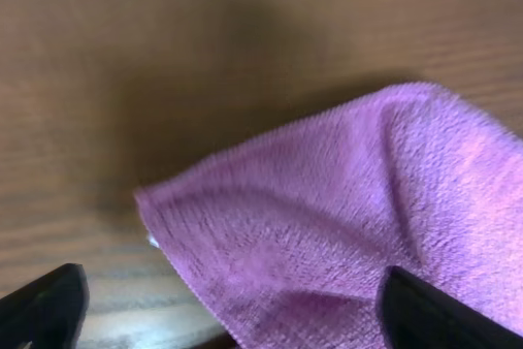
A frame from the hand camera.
Compared with the fingertips, the purple cloth at [395, 182] sits off to the side by 0.082 metres to the right.
The purple cloth at [395, 182] lies ahead of the gripper tips, along the gripper axis, by 0.073 metres.
